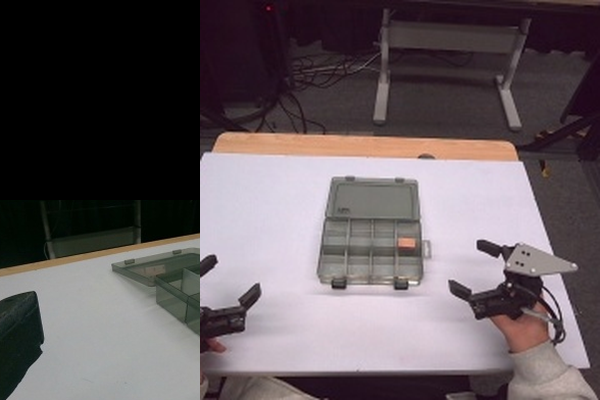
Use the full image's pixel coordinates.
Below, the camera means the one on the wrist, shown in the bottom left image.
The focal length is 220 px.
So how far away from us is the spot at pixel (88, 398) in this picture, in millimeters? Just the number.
182
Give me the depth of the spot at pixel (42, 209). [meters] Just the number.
1.490
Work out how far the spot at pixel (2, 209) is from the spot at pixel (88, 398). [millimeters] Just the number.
1450
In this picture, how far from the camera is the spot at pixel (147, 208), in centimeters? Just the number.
149.6
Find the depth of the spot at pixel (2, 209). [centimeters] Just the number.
138.7
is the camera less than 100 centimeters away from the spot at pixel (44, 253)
No.
